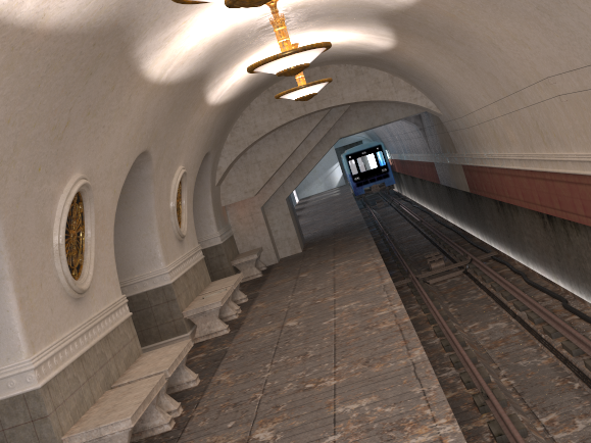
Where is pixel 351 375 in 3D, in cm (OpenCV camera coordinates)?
(54, 147, 871)

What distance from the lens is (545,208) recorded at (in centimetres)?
1313

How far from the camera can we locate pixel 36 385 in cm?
751

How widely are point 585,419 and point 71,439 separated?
484 cm

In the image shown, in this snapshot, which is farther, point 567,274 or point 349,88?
point 349,88

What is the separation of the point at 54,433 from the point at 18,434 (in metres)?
0.29

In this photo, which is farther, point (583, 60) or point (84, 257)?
point (84, 257)

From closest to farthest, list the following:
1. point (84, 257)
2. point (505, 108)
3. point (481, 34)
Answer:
point (84, 257) → point (481, 34) → point (505, 108)

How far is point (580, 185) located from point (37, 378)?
6.63 metres

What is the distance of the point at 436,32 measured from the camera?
12253mm

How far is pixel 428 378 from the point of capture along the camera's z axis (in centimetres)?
775

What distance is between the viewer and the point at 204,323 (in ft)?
44.8

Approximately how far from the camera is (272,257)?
21679mm

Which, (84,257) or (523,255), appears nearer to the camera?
(84,257)

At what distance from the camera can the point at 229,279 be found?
53.4 feet

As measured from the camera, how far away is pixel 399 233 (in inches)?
1201

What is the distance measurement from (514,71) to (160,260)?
229 inches

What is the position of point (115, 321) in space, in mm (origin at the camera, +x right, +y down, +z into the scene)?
(-1991, 1102, 10179)

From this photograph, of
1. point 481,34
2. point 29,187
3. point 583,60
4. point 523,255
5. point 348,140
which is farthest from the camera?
point 348,140

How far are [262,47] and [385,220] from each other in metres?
23.3

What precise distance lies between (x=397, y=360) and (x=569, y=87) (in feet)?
11.3

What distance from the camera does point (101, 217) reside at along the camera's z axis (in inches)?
404

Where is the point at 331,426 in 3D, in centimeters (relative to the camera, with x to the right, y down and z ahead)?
(29, 164, 730)
